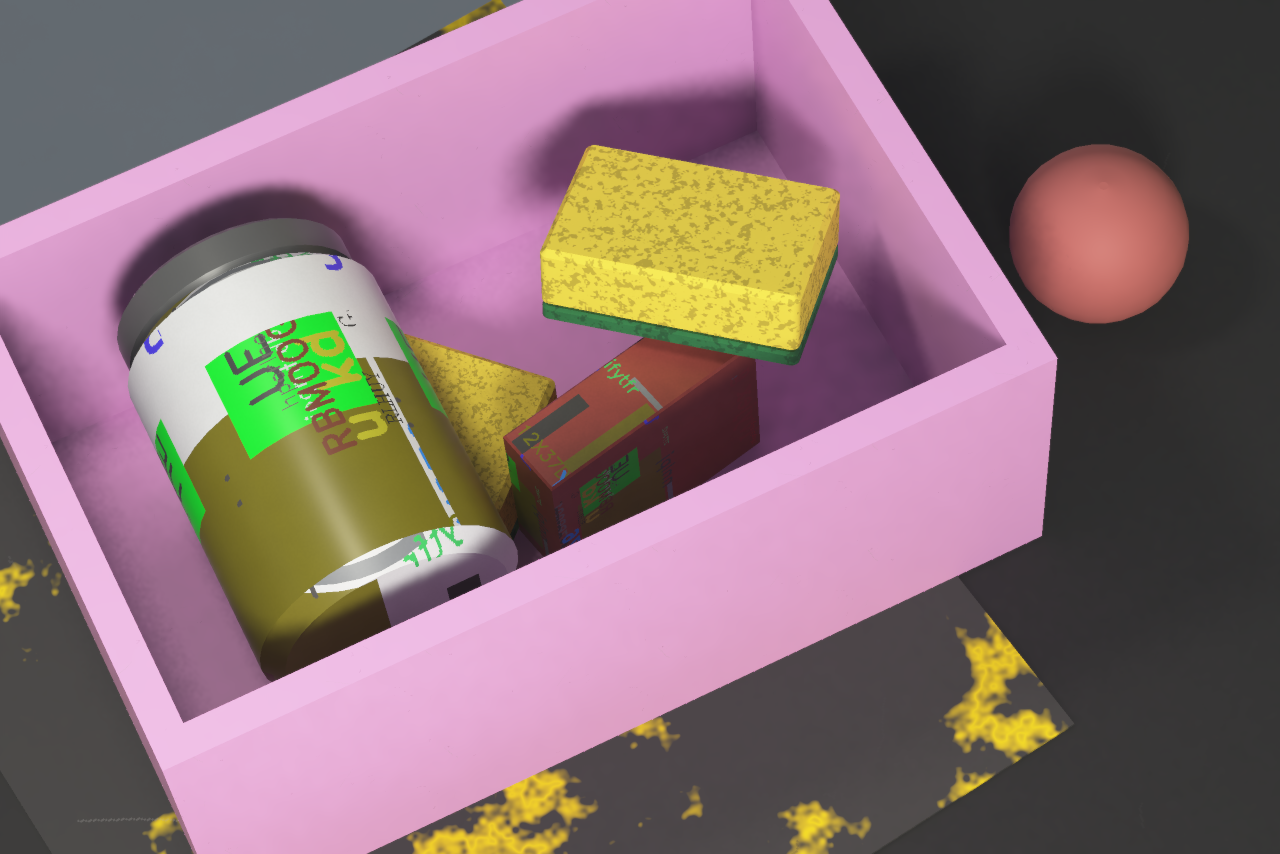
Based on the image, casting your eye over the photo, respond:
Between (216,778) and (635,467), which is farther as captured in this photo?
(635,467)

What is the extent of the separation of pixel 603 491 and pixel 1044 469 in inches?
5.66

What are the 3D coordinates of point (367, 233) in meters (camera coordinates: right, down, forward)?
(-0.093, -0.066, 1.266)

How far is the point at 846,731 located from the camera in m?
1.22

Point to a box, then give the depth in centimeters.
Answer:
(630, 439), 119.7 centimeters

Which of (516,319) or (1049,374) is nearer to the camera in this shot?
(1049,374)

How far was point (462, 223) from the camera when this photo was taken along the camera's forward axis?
1288 millimetres

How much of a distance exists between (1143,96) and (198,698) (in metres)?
0.40

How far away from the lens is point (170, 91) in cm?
229.4

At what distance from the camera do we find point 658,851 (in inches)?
47.20

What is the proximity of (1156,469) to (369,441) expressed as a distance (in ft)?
0.93

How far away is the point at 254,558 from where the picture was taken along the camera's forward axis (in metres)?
1.14

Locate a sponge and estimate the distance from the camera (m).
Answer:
(690, 254), 1.187 m

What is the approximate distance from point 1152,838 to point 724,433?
0.20 meters

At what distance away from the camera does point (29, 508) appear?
127.3 cm

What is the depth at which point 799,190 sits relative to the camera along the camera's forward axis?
3.961ft

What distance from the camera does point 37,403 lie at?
125.7 cm

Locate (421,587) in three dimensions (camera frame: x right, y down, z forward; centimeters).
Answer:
(-6.7, 5.0, 114.4)

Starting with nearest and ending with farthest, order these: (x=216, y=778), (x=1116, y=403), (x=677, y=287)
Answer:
1. (x=216, y=778)
2. (x=677, y=287)
3. (x=1116, y=403)
